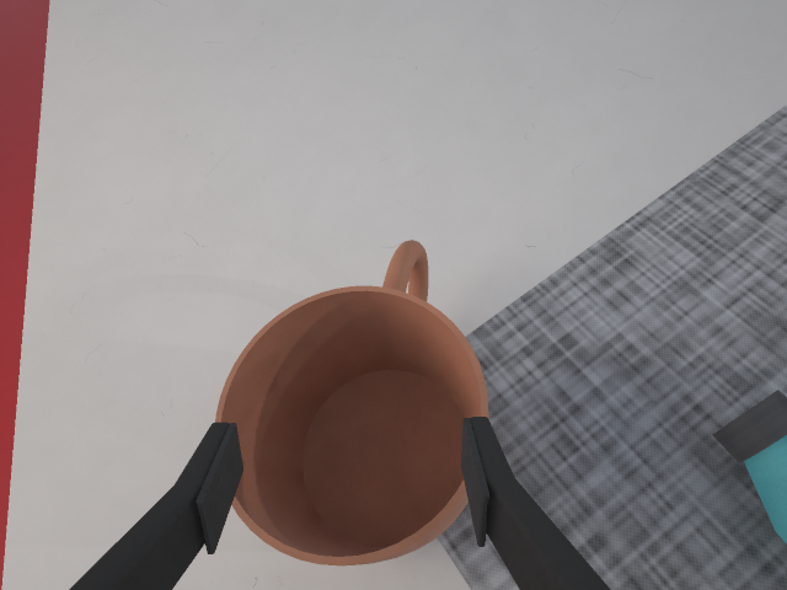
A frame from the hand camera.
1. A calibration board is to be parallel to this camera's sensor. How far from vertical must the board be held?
59 degrees
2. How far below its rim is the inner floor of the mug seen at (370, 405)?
2.8 inches
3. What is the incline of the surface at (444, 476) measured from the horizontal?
0 degrees
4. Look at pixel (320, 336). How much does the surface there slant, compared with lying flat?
86 degrees
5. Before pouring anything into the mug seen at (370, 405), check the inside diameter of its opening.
3.6 inches
